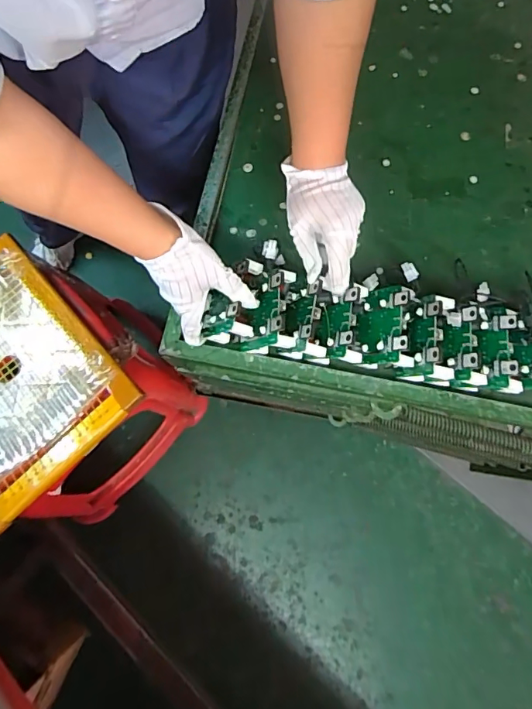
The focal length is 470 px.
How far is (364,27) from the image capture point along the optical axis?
35.1 cm

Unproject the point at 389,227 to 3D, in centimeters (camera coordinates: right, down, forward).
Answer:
(16.5, -17.6, 60.8)

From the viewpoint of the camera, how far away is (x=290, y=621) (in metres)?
1.074

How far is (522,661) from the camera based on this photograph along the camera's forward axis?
108.9 centimetres

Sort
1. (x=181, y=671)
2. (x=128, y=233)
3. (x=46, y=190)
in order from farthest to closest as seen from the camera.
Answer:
(x=181, y=671) > (x=128, y=233) > (x=46, y=190)

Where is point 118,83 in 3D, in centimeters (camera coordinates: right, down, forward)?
(-18.3, -33.4, 51.7)

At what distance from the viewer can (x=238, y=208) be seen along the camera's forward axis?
2.005ft

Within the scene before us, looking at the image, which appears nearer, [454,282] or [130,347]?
[454,282]

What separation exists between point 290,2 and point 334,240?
0.221 m

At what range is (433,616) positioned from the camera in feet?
3.493

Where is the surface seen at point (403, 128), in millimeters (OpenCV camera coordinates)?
(204, -336, 638)

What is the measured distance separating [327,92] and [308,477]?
2.859ft

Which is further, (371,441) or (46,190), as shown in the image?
(371,441)

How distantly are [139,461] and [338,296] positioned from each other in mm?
628

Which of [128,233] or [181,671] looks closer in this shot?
[128,233]

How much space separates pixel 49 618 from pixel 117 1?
0.972 metres

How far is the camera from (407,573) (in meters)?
1.084

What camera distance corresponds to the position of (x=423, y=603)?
1.068 meters

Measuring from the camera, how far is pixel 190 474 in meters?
1.130

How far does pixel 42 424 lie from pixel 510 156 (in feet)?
2.429

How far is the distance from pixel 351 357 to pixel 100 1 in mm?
395

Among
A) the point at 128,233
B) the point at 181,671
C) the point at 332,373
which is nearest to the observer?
the point at 128,233

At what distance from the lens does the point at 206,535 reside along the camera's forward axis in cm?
110.2
